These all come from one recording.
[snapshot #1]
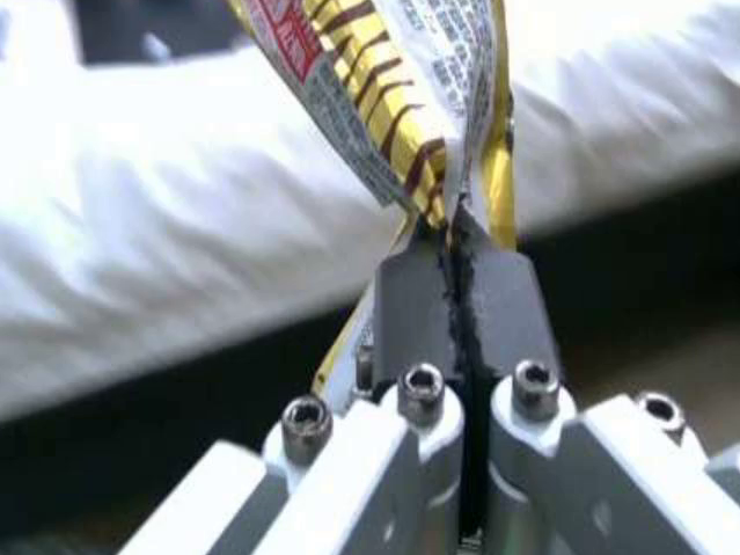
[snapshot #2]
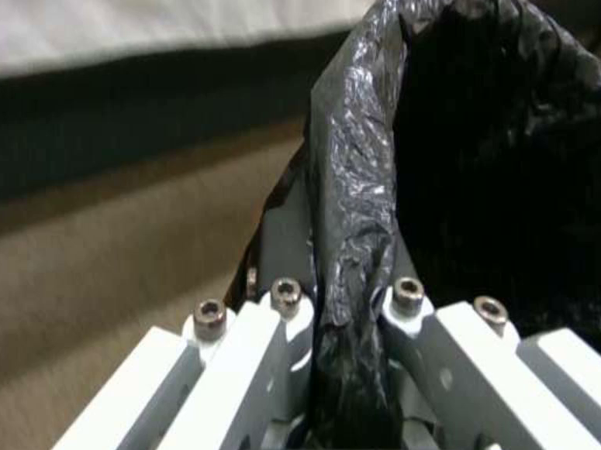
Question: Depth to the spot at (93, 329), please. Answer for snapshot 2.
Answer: Roughly 17.5 inches from the viewpoint.

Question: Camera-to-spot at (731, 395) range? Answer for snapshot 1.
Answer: I'd estimate 41.3 inches.

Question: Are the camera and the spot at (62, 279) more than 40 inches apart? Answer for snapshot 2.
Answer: no

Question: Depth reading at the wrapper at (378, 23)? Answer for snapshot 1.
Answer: Looks like 5.0 inches.

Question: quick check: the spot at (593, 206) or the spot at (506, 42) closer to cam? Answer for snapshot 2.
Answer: That would be the spot at (506, 42).

